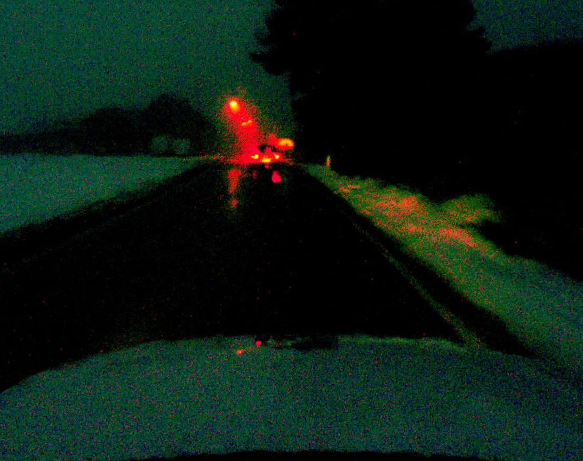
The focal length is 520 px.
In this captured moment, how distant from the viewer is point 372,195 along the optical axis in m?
14.1

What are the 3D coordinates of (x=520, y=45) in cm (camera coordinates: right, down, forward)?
(423, -329, 894)

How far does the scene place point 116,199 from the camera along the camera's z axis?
13.6 m

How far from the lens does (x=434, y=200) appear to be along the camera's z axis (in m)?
10.9

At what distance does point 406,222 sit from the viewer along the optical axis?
9.62m

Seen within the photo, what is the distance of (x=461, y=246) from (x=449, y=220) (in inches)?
51.7

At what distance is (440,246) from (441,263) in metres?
1.27

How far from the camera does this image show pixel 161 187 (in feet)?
56.8

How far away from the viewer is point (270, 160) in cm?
2987

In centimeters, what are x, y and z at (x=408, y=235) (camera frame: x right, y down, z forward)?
(197, 4, 855)

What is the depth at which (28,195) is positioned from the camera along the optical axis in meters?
15.5

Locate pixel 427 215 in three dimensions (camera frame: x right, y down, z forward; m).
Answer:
(2.69, -0.31, 10.04)

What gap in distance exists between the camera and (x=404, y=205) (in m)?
11.5

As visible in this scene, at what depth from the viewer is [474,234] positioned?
8249mm

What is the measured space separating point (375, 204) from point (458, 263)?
5.62 metres
